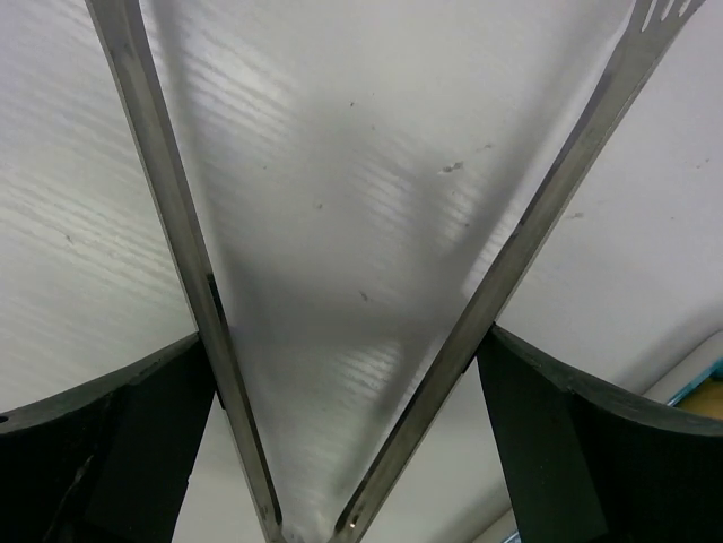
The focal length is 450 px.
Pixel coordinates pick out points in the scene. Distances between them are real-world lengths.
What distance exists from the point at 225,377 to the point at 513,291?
10.3 cm

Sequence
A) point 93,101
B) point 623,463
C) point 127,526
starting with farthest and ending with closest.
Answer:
point 93,101 → point 127,526 → point 623,463

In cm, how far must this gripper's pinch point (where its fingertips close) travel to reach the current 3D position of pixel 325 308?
1.1

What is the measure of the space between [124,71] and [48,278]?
0.069 meters

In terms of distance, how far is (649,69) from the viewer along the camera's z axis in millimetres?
139

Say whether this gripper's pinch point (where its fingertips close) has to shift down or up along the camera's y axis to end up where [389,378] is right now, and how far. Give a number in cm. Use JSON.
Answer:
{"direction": "down", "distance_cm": 1.8}

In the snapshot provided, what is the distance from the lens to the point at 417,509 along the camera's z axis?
0.181m

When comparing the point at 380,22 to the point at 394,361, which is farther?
the point at 394,361

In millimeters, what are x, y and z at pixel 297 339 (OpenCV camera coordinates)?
(-23, 23, 155)

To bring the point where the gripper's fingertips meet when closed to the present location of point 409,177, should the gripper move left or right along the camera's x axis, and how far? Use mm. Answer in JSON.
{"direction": "right", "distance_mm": 20}

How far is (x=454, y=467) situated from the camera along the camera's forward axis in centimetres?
17.7

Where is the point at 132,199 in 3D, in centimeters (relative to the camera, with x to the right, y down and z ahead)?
(-7.1, -2.3, 13.6)

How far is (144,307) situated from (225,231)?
38 millimetres

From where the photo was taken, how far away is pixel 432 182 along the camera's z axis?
14.4cm

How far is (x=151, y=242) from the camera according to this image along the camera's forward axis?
0.141 m

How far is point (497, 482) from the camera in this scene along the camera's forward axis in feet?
0.590

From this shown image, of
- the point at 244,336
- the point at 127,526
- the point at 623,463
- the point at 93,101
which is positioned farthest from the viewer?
the point at 244,336

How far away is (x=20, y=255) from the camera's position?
13.8 centimetres

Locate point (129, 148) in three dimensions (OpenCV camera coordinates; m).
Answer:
(-0.069, -0.037, 0.131)

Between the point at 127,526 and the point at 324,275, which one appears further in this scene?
the point at 324,275

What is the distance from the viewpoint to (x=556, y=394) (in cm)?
8.8

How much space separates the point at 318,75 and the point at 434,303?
8.2 cm

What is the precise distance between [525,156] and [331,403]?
109 mm

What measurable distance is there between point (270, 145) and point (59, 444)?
9.5 cm

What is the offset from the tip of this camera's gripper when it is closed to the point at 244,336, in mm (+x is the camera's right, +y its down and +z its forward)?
(-36, 2, 4)

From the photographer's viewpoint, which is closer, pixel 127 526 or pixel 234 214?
pixel 127 526

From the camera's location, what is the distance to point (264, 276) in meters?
0.147
